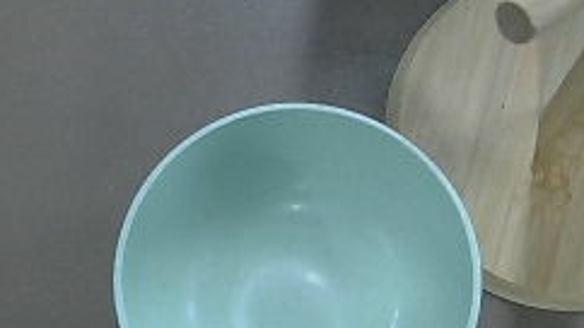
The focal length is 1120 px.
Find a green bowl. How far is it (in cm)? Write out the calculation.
Pixel: (298, 268)
Endpoints: (114, 282), (479, 282)
Apparent size = 479 - 114 = 365 px
Actual size ≈ 13.4 cm
Depth = focal length · actual size / apparent size = 1120 · 13.4 / 365 = 41.1 cm
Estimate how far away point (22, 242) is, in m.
0.473
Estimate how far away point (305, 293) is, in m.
0.454
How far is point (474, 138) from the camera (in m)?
0.467
